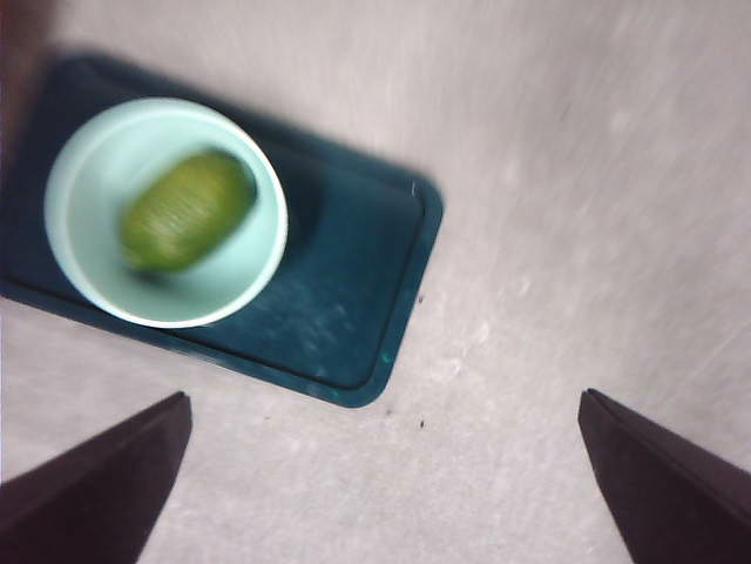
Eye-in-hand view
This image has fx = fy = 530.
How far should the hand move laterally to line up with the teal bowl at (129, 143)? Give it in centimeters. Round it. Left by 14 centimeters.
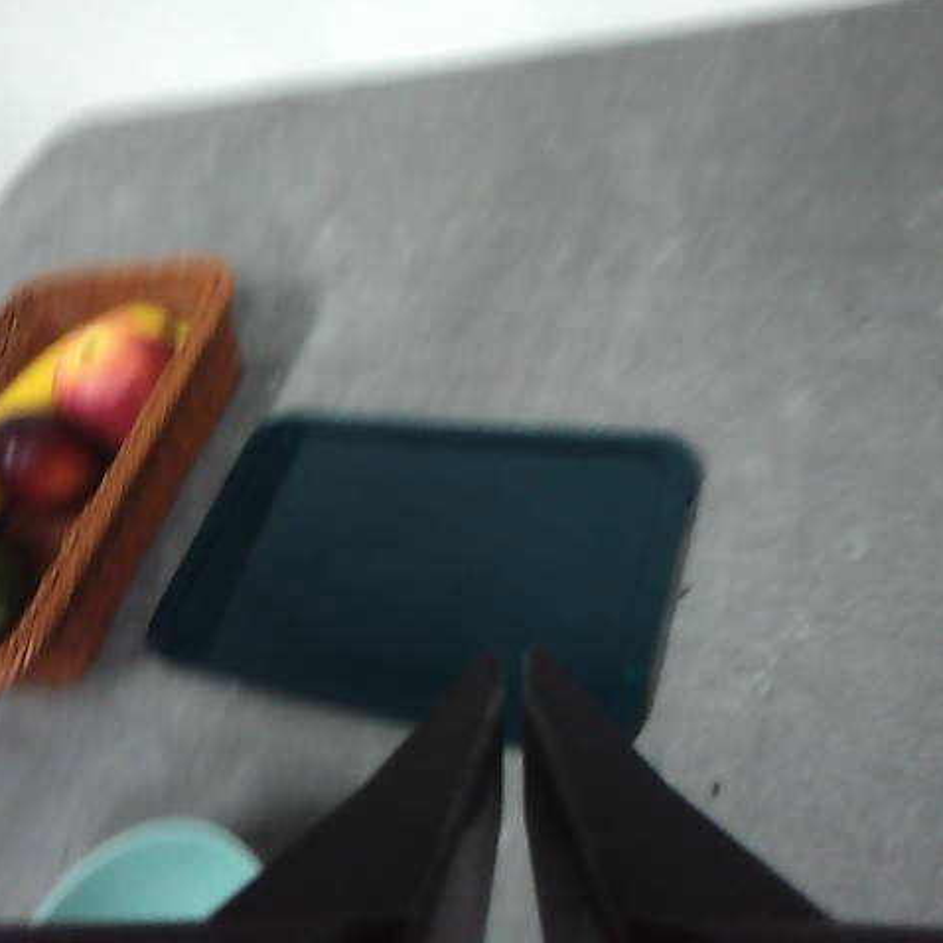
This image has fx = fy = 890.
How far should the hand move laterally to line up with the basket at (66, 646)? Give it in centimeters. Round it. Left by 22 centimeters.
